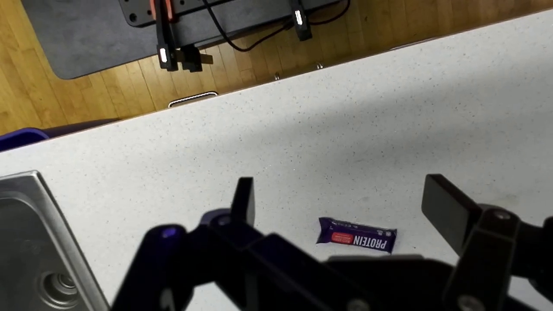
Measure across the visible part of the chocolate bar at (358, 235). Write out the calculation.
Real size ≈ 13.2 cm
Edge pixels: (321, 230), (395, 240)
Apparent size = sqrt((395 - 321)^2 + (240 - 230)^2) = 75 px
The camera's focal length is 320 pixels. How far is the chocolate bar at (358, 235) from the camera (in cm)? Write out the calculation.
Depth = focal length * real size / apparent size = 320 * 13.2 / 75 = 56.3 cm
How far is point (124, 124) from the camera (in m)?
0.520
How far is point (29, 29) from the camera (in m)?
1.317
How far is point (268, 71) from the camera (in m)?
1.338
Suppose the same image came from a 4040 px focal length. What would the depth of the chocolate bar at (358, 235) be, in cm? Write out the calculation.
Depth = focal length * real size / apparent size = 4040 * 13.2 / 75 = 711.0 cm
